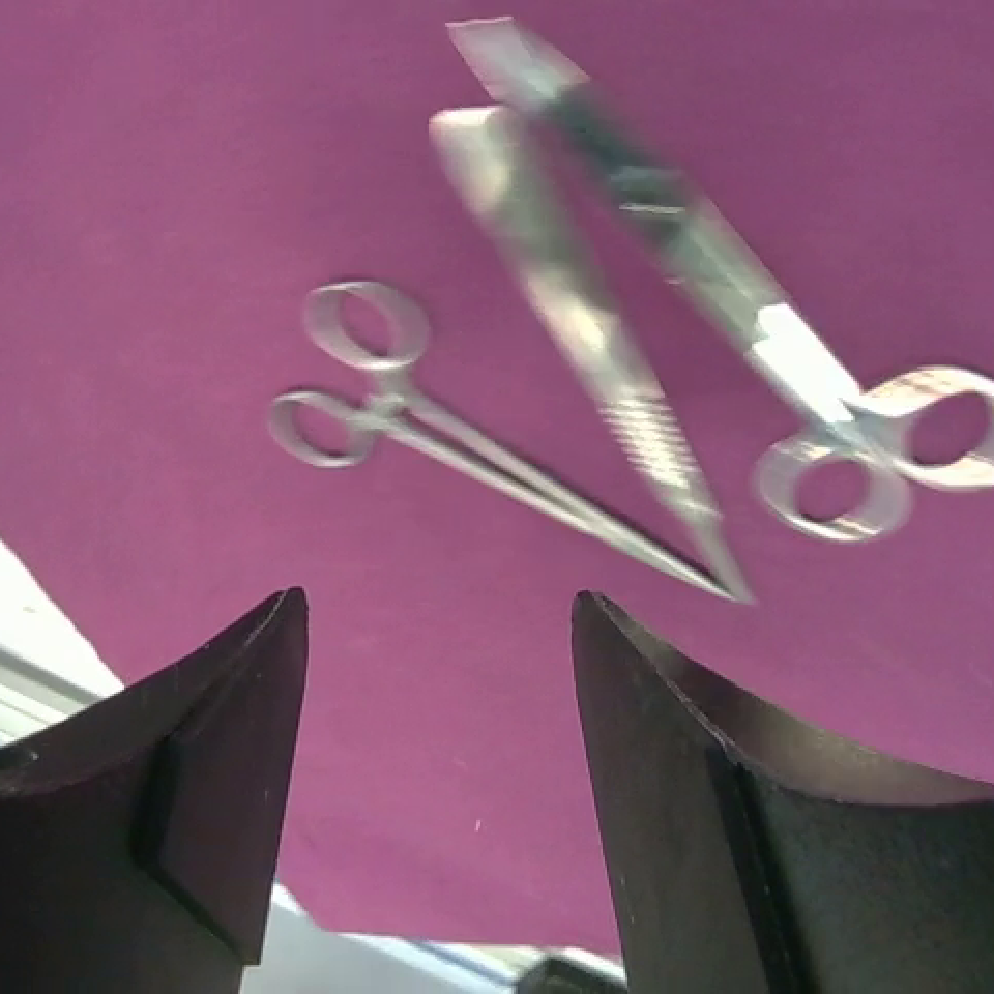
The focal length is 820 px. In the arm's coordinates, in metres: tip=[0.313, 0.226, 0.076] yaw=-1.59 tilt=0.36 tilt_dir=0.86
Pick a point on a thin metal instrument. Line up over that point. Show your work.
Thin metal instrument: pixel (491, 164)
Where the gripper would land: (515, 426)
Offset right in the image ≈ -0.007 m
Offset up in the image ≈ 0.062 m
Image right, in the arm's axes = (cos(yaw), sin(yaw)) = (cos(-1.59), sin(-1.59)) = (-0.019, -1.000)
Image up, in the arm's axes = (-sin(yaw), cos(yaw)) = (1.000, -0.019)
Move = offset right × image right + offset up × image up = -0.007 × (-0.019, -1.000) + 0.062 × (1.000, -0.019) = (0.062, 0.006) m
New position = tip + move = (0.313, 0.226) + (0.062, 0.006) = (0.375, 0.232) m
Length of the move = √(0.062² + 0.006²) = 0.062 m
Already lined up (within 0.02 m)? 0.062 ≥ 0.02, so no
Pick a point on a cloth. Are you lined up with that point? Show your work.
Cloth: pixel (59, 216)
Where the gripper would land: (515, 426)
Offset right in the image ≈ -0.116 m
Offset up in the image ≈ 0.043 m
Image right, in the arm's axes = (cos(yaw), sin(yaw)) = (cos(-1.59), sin(-1.59)) = (-0.019, -1.000)
Image up, in the arm's axes = (-sin(yaw), cos(yaw)) = (1.000, -0.019)
Move = offset right × image right + offset up × image up = -0.116 × (-0.019, -1.000) + 0.043 × (1.000, -0.019) = (0.045, 0.115) m
New position = tip + move = (0.313, 0.226) + (0.045, 0.115) = (0.358, 0.341) m
Length of the move = √(0.045² + 0.115²) = 0.123 m
Lined up (within 0.02 m)? 0.123 ≥ 0.02, so no
